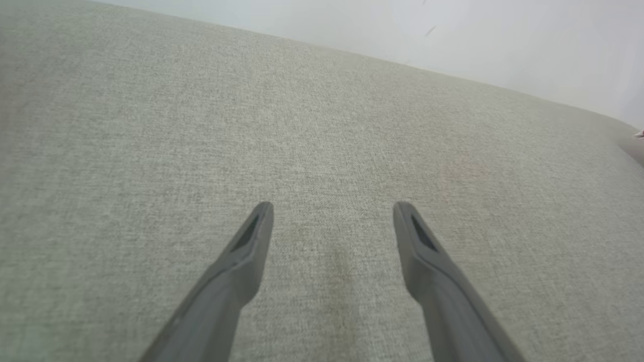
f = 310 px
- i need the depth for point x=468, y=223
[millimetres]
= 158
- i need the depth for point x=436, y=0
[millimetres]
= 427
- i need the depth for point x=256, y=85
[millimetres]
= 194
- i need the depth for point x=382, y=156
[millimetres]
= 175
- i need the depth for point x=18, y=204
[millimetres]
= 103
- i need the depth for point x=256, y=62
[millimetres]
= 218
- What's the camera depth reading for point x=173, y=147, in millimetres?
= 138
